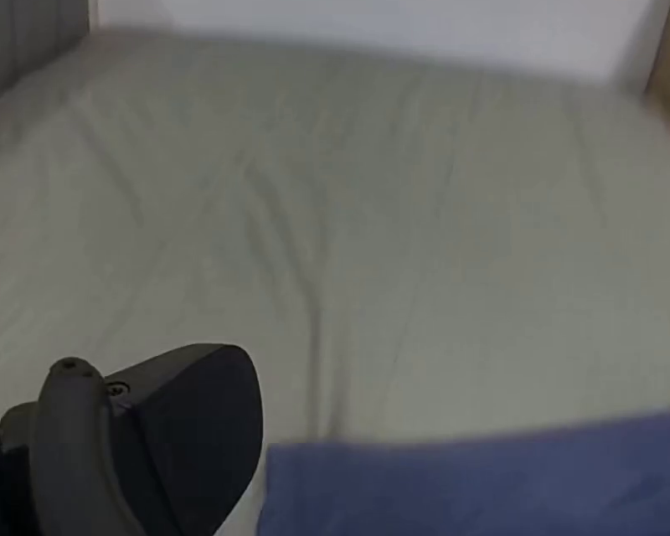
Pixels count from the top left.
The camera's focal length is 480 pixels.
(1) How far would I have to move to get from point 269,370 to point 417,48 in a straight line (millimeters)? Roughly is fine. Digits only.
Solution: 907
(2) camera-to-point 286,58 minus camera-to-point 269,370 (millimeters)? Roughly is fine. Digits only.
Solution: 543
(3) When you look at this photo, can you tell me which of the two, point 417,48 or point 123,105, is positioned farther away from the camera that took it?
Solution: point 417,48
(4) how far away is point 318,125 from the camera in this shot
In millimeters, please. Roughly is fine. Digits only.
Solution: 730
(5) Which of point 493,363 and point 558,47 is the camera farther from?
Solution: point 558,47
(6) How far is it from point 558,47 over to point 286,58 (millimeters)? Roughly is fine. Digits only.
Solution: 664
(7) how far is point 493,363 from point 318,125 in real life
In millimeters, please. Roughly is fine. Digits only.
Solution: 472
